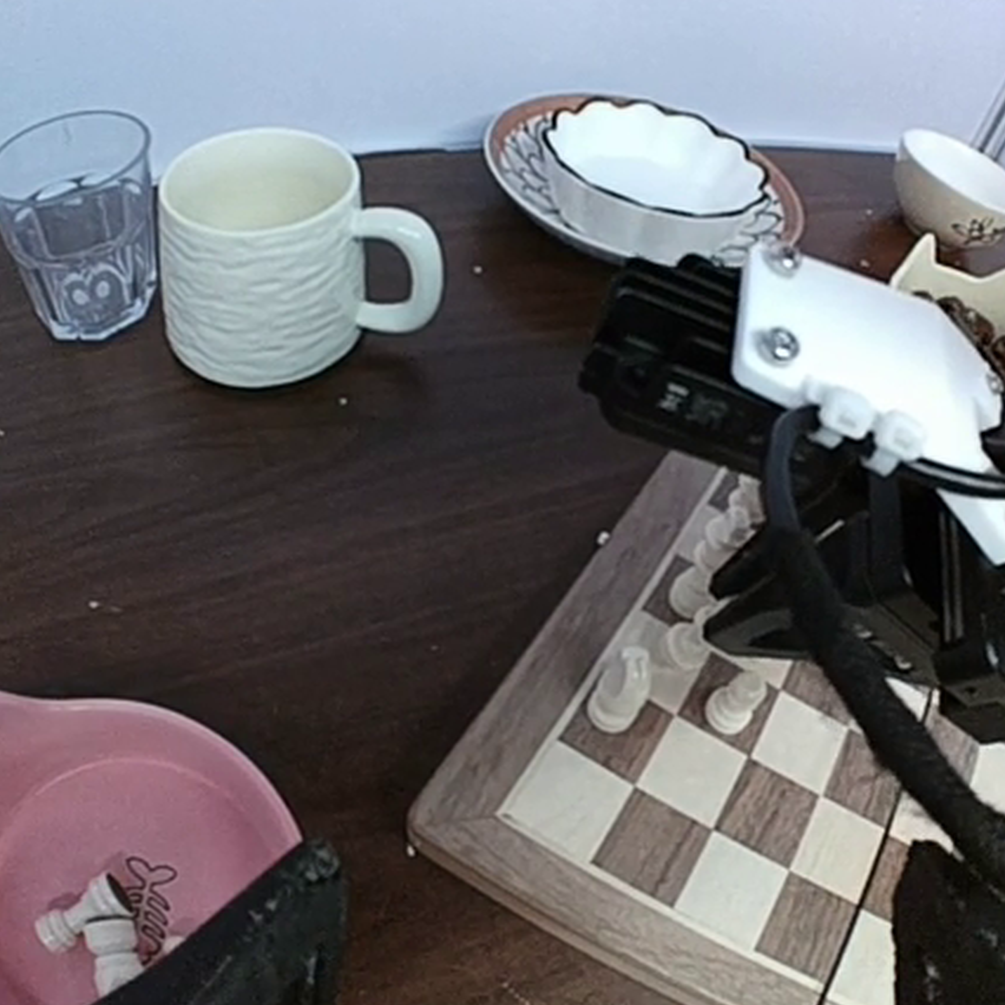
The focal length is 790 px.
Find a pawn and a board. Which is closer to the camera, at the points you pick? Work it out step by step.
Pawn: at (737, 701), depth ~ 26.6 cm
Board: at (720, 866), depth ~ 23.4 cm
Depths: 23.4 < 26.6
Answer: board
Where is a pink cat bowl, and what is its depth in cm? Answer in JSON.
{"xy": [69, 791], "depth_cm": 20.5}
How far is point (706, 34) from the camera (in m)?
0.545
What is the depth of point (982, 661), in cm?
14.1
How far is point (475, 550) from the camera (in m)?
0.318
